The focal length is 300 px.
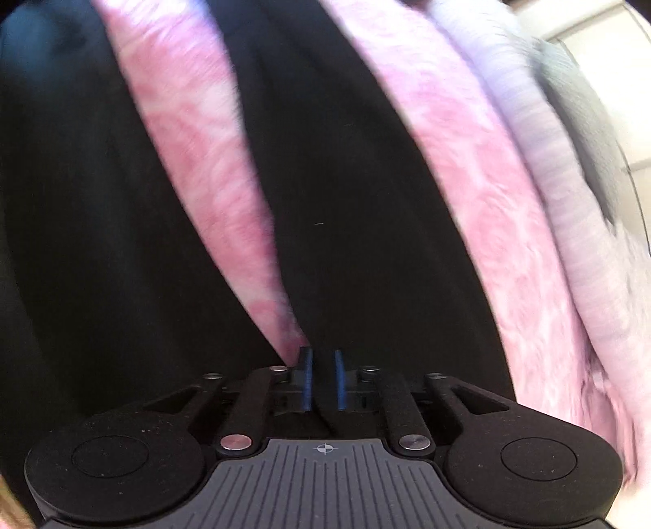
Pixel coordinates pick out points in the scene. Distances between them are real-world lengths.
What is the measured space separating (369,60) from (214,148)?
222mm

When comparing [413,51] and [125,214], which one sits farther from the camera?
[413,51]

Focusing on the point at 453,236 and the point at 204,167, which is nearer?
the point at 204,167

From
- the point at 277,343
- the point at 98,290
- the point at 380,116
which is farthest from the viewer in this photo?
the point at 380,116

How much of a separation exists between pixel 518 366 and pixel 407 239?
0.24 meters

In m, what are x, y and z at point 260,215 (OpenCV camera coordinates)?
(-0.036, -0.043, 0.184)

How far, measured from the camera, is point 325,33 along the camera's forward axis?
0.24 meters

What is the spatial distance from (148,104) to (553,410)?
2.119ft

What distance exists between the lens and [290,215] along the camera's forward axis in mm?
193

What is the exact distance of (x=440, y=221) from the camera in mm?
261

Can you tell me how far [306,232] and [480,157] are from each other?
11.56 inches

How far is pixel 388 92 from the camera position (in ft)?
0.87

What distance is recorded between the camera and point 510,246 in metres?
0.33

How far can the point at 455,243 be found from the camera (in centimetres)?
26.8

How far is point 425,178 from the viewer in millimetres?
263

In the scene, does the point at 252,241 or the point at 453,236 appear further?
the point at 453,236

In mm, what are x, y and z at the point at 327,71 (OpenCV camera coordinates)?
(9, -198, 231)

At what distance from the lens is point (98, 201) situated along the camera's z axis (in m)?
0.14

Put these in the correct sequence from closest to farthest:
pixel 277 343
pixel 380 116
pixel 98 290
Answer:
pixel 98 290 → pixel 277 343 → pixel 380 116

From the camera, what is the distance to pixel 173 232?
0.517 ft

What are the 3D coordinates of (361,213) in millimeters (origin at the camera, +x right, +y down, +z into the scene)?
(32, -52, 218)

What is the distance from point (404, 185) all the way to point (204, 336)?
19.8cm

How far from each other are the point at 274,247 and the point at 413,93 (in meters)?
0.26
